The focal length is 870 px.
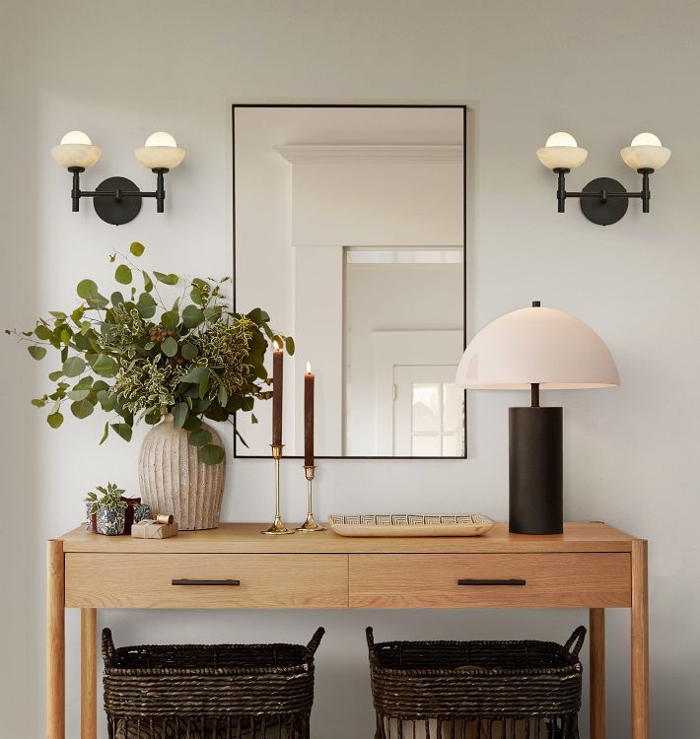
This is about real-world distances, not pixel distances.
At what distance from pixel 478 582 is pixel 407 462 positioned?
524 mm

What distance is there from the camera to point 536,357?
84.3 inches

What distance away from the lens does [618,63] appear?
257 centimetres

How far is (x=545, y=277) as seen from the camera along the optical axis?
2.55 m

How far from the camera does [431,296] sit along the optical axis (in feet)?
8.30

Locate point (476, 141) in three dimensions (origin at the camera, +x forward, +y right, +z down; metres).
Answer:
(2.56, 0.37, -0.67)

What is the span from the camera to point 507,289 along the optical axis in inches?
100

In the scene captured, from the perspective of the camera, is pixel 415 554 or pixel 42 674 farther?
pixel 42 674

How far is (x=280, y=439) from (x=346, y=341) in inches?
14.5

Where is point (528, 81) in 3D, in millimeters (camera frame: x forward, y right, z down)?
(2561, 527, -849)

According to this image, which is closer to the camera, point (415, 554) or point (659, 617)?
point (415, 554)

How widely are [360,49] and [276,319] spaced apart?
0.83 m

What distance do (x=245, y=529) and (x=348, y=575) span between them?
1.28ft

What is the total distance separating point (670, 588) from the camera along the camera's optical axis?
2.52m

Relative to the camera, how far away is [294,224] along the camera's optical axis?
99.2 inches

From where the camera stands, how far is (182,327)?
2348 mm

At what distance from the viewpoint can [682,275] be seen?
2549mm

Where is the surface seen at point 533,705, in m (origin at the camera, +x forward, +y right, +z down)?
(2.05, 0.43, 0.79)

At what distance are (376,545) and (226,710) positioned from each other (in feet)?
1.69

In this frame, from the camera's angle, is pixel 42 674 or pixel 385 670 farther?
pixel 42 674

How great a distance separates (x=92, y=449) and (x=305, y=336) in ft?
2.29
